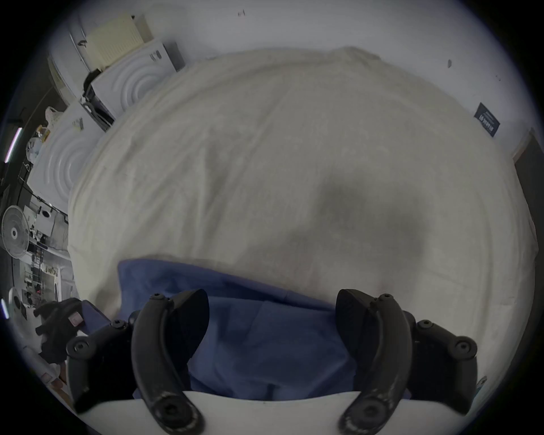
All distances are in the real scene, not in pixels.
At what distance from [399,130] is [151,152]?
1.323 ft

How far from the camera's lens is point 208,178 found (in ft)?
0.565

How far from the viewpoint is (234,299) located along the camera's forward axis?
0.086 metres

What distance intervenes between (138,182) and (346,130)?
31.4 centimetres

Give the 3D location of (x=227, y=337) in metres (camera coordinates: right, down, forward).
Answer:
(-0.027, 0.073, 0.078)

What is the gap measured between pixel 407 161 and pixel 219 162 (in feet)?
0.776

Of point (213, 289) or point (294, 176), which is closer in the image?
point (213, 289)

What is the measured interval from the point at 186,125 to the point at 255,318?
29.5 centimetres

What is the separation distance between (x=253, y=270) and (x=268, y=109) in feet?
0.730

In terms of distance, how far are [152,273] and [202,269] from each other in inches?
1.71

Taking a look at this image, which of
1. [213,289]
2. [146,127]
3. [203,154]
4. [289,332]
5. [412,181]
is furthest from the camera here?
[146,127]

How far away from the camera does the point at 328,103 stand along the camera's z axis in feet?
0.662

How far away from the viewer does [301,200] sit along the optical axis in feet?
0.486

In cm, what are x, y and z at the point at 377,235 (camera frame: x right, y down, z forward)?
(9.6, 1.7, 12.6)

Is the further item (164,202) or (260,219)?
(164,202)

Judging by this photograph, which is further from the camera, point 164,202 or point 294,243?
point 164,202

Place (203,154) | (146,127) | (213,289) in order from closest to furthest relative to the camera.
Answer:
(213,289) → (203,154) → (146,127)

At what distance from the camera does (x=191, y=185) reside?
0.172 m

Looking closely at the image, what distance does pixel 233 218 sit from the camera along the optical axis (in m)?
0.151

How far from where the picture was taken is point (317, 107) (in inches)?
7.85

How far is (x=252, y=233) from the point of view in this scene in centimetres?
14.3

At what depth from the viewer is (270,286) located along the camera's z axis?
122 millimetres

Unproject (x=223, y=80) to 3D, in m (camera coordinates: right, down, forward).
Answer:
(-0.120, -0.340, 0.291)
